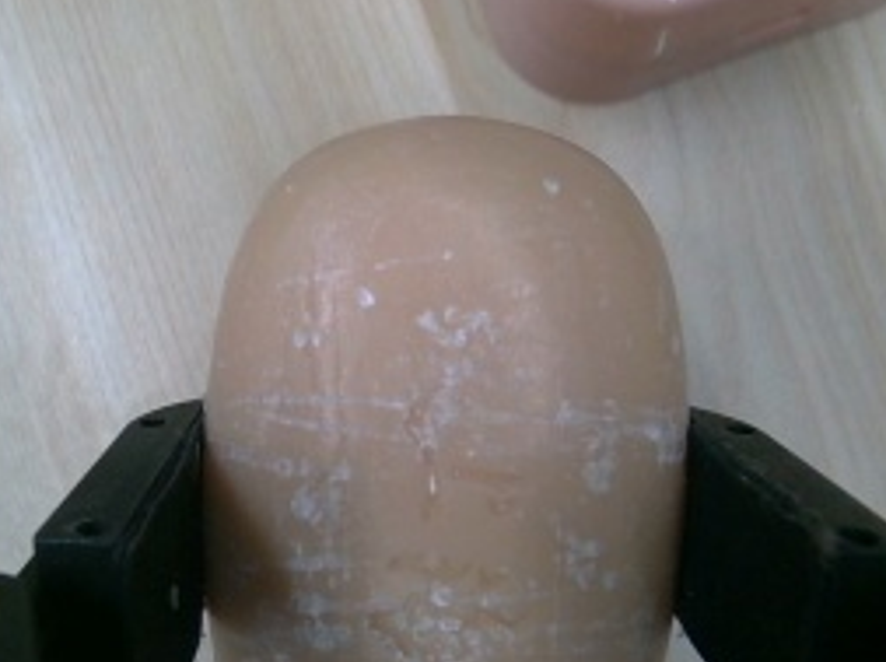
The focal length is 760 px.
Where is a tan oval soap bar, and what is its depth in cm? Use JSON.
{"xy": [446, 397], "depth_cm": 7.3}
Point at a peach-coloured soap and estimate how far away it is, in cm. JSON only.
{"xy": [600, 36], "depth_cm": 11.9}
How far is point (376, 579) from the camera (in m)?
0.074
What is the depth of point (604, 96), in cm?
14.0
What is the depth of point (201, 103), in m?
0.146
